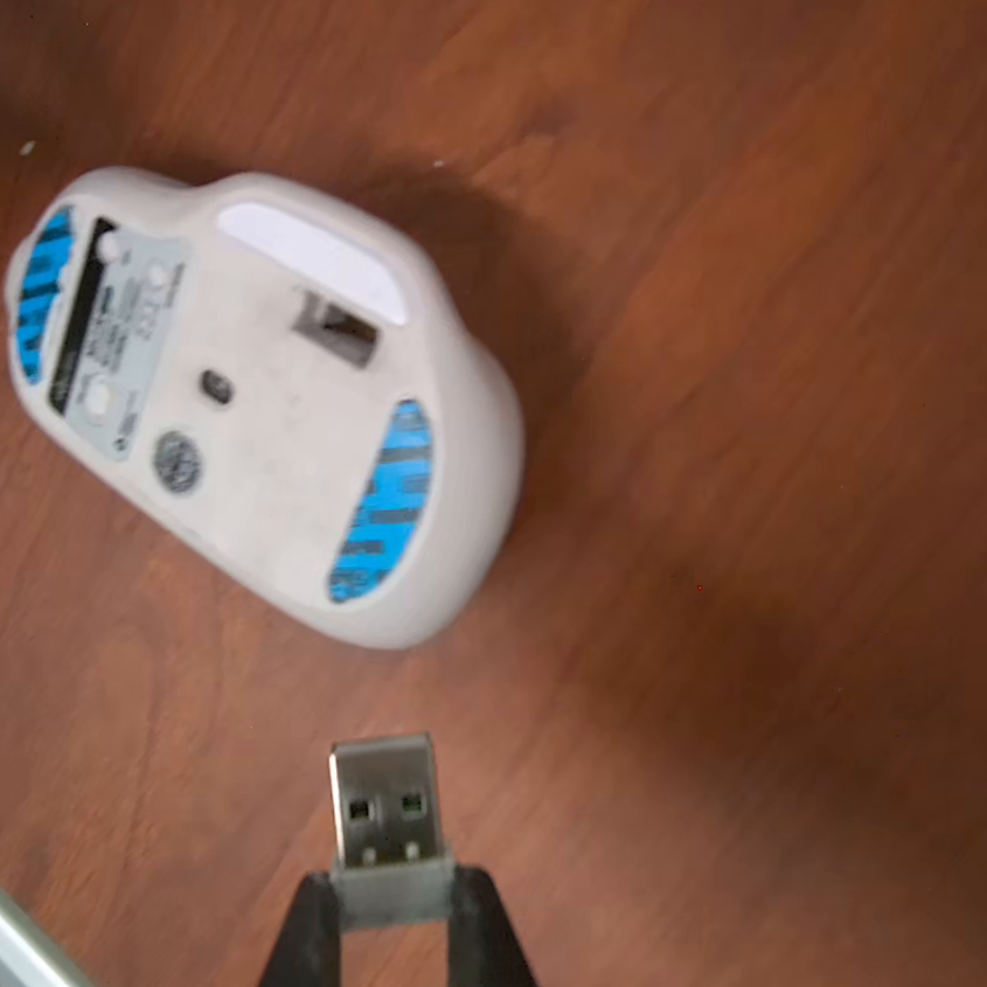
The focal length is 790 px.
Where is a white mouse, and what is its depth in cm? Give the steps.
Pixel: (243, 356)
Edges: (50, 207), (501, 542)
Apparent size = sqrt((501 - 50)**2 + (542 - 207)**2) = 562 px
True size ~ 10.6 cm
Depth = focal length * true size / apparent size = 790 * 10.6 / 562 = 14.9 cm
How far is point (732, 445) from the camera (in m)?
0.15
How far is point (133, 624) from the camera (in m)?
0.18
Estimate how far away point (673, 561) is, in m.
0.15
